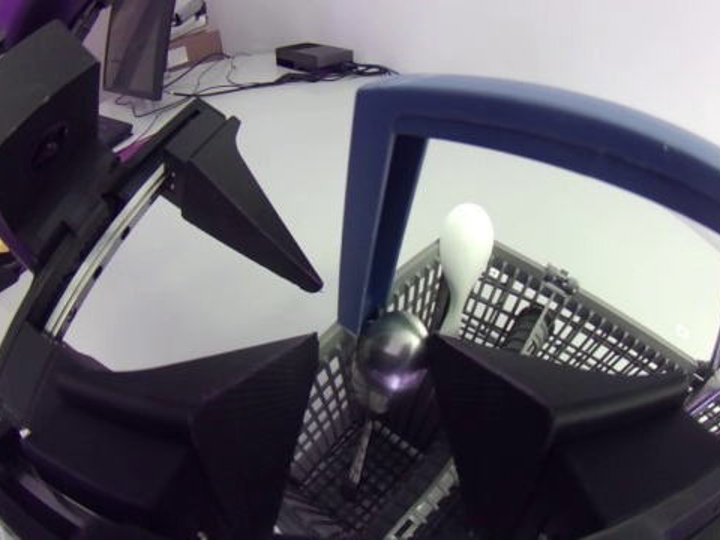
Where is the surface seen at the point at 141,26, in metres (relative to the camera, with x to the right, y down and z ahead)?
(-0.517, -0.548, 0.511)

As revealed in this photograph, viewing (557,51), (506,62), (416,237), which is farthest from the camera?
(506,62)

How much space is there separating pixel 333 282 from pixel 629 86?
54.2 cm

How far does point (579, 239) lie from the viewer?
0.332 meters

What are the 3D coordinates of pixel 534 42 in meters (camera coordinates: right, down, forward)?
(0.306, -0.402, 0.446)

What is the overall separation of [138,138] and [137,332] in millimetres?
499

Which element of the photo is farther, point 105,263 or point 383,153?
point 105,263

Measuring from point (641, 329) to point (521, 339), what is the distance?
69 millimetres

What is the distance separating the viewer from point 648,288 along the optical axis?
0.276 m

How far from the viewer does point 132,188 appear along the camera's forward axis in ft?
0.374

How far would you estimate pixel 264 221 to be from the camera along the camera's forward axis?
129mm

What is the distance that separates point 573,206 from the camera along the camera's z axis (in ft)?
1.231

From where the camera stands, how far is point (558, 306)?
0.152 meters

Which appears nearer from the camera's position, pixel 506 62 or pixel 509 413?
pixel 509 413

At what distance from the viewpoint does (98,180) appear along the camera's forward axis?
3.57 inches

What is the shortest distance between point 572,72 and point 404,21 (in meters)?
0.418

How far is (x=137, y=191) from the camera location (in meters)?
0.116

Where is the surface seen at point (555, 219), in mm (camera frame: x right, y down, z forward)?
(233, -58, 356)

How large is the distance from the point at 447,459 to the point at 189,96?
0.908 metres

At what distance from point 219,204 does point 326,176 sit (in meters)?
0.304

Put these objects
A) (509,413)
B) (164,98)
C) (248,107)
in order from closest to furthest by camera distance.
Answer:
1. (509,413)
2. (248,107)
3. (164,98)

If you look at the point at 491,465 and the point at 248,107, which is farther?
the point at 248,107

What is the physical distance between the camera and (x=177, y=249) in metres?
0.327
